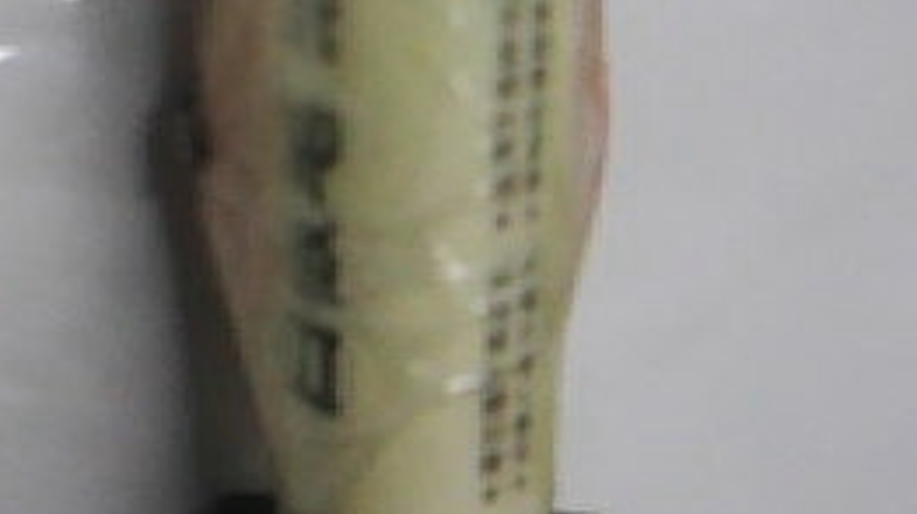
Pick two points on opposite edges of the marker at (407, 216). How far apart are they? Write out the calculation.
True span: about 2.3 cm
Edges: (204, 216), (586, 216)
Span in the image = 586 - 204 = 382 px
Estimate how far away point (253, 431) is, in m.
0.12
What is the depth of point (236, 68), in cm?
9.9
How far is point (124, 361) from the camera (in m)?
0.12
